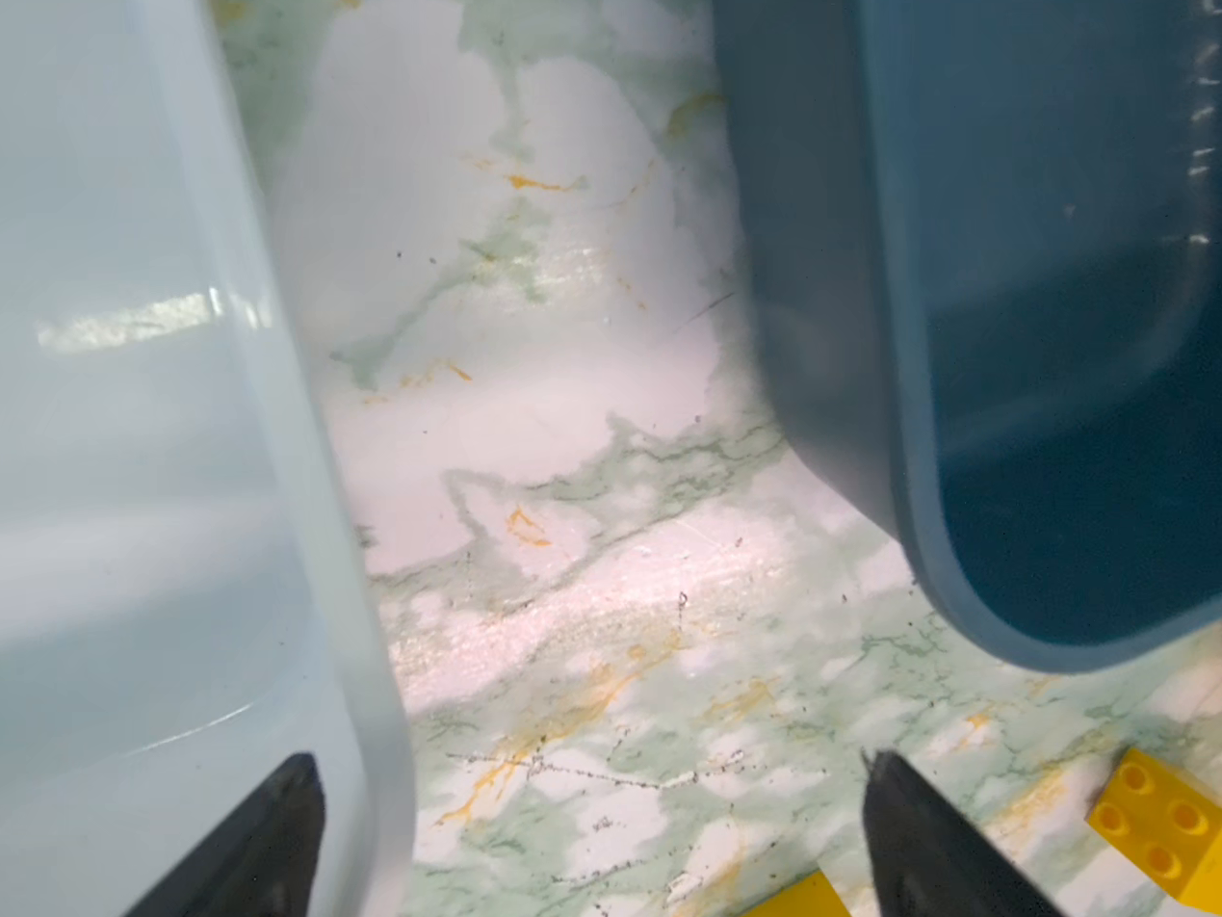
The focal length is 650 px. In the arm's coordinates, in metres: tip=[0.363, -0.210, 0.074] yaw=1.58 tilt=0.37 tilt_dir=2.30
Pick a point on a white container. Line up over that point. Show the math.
White container: pixel (1, 612)
Where the gripper would land: (507, 587)
Offset right in the picture ≈ -0.098 m
Offset up in the picture ≈ 0.009 m, after correcting for the viewing angle (in raw pixels, the point is below the landing spot)
Picture right, in the arm's axes = (cos(yaw), sin(yaw)) = (cos(1.58), sin(1.58)) = (-0.009, 1.000)
Picture up, in the arm's axes = (-sin(yaw), cos(yaw)) = (-1.000, -0.009)
Move = offset right × picture right + offset up × picture up = -0.098 × (-0.009, 1.000) + 0.009 × (-1.000, -0.009) = (-0.008, -0.098) m
Goal = tip + move = (0.363, -0.210) + (-0.008, -0.098) = (0.355, -0.308) m
Distance to move = √((-0.008)² + (-0.098)²) = 0.098 m
Lined up before moving (within 0.02 m)? 0.098 ≥ 0.02, so no
